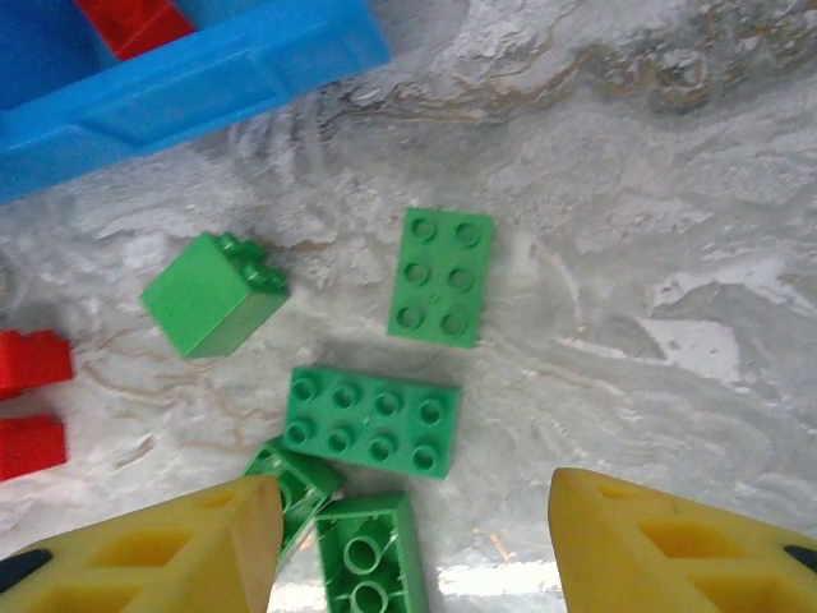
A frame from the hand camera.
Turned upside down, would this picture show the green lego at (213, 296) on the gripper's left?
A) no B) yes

A

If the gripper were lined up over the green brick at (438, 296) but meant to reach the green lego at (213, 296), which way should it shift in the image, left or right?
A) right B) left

B

